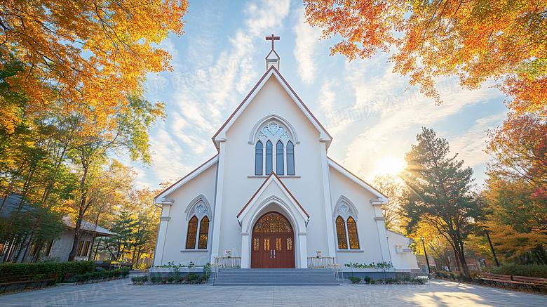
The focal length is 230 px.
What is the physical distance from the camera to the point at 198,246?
533 inches

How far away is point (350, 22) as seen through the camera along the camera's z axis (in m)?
7.84

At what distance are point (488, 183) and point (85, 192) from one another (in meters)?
35.2

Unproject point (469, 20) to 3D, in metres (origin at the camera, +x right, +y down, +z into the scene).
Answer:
(5.50, -3.74, 6.49)

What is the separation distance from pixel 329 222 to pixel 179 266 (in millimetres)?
8524

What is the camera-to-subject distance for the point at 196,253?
1325 centimetres

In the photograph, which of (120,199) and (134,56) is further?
(120,199)

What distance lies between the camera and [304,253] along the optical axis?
11938mm

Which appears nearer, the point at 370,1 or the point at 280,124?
the point at 370,1

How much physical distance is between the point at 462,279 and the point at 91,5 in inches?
1117

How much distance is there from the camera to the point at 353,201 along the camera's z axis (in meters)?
14.6

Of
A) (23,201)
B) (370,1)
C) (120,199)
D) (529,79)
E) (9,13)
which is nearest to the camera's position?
(9,13)

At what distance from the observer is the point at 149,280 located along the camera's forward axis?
1214cm

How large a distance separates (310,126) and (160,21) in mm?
10885

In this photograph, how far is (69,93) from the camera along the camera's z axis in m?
6.92

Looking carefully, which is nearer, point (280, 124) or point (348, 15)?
point (348, 15)

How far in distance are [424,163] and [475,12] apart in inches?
769

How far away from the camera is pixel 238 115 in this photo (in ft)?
50.5

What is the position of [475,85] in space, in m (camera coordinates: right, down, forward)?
(7.15, -2.40, 8.18)

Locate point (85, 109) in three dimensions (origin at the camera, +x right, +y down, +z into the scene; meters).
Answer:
(-10.68, -2.48, 13.18)

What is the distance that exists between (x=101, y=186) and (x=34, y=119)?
7437 mm

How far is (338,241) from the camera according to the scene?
13805mm

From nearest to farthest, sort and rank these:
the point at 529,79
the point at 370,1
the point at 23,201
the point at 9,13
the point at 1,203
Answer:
the point at 9,13, the point at 370,1, the point at 529,79, the point at 23,201, the point at 1,203
